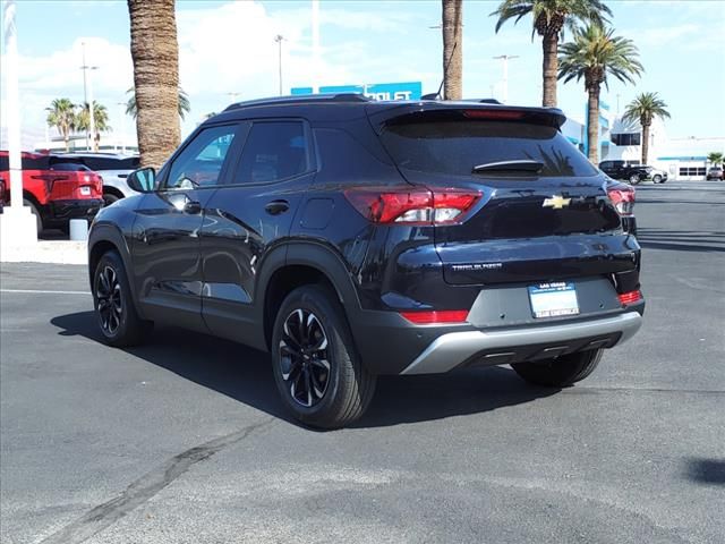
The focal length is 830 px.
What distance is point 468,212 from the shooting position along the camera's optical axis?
14.3 ft

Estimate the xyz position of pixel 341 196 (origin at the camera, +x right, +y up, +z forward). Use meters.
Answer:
(-0.12, 0.41, 4.59)

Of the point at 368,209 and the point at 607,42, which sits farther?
the point at 607,42

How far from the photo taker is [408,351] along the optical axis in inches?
171

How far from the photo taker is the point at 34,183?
56.7 feet

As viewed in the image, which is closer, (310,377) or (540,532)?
(540,532)

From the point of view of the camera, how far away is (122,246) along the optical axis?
22.5 feet

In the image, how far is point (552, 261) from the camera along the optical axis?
4.54 metres

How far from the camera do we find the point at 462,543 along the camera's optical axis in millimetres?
3453

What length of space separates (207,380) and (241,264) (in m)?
1.35

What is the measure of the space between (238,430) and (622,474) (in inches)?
88.4

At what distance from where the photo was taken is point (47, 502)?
4.11 metres

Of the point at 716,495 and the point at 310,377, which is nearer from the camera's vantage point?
the point at 716,495

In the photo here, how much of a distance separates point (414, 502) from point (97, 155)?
17.9m

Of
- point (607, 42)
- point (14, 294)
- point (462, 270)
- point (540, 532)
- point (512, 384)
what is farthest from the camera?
point (607, 42)

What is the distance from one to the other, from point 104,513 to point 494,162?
2.70 m

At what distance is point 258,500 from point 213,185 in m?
2.56

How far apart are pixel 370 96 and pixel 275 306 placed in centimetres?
144

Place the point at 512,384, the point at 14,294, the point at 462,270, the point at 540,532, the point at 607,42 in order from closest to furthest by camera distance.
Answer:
the point at 540,532
the point at 462,270
the point at 512,384
the point at 14,294
the point at 607,42

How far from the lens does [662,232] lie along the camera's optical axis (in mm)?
18406

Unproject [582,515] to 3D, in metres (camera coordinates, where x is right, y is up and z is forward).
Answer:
(0.98, -1.08, 3.71)

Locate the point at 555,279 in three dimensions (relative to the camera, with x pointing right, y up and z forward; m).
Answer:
(1.06, -0.04, 4.58)

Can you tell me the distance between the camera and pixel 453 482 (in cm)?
412
